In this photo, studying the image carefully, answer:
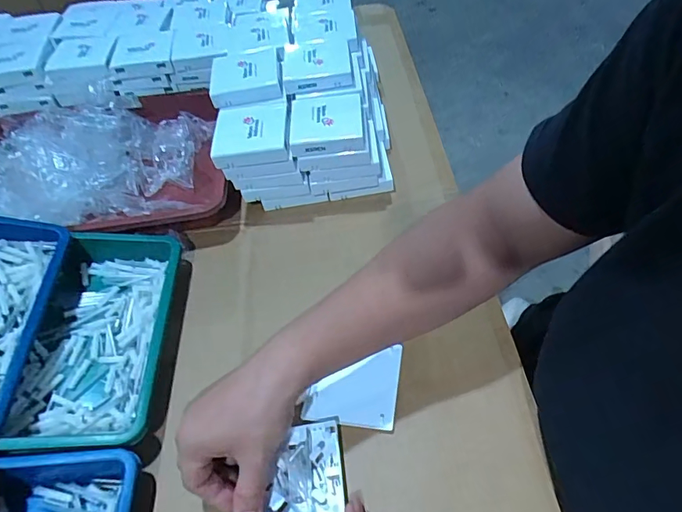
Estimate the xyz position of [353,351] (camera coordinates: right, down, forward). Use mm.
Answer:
(10, 77, 369)

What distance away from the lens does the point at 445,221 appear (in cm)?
37.8

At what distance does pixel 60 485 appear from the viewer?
0.408 meters

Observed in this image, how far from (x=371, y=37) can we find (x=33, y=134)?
65.5cm

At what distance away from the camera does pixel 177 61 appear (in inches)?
25.84

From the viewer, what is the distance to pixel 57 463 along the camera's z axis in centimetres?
39.7

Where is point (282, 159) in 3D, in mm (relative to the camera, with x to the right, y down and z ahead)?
(-67, -113, 547)

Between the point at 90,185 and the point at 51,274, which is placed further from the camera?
the point at 90,185

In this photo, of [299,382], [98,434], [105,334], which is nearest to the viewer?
[299,382]

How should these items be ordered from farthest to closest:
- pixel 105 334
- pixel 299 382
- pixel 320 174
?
pixel 320 174, pixel 105 334, pixel 299 382

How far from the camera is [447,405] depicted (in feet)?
1.396

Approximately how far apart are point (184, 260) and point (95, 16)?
0.473 metres

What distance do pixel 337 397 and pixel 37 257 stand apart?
13.96 inches

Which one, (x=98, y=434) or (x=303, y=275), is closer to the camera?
(x=98, y=434)

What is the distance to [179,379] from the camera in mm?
503

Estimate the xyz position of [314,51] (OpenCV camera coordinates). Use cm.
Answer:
(-3.3, -26.6, 60.3)

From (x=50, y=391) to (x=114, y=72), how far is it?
1.452ft

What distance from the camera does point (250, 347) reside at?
0.536m

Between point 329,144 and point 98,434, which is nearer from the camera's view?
point 98,434

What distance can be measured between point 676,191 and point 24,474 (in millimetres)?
507

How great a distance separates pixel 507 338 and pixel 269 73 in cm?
42.0

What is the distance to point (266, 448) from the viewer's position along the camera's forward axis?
357 millimetres

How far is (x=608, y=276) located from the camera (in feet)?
0.921
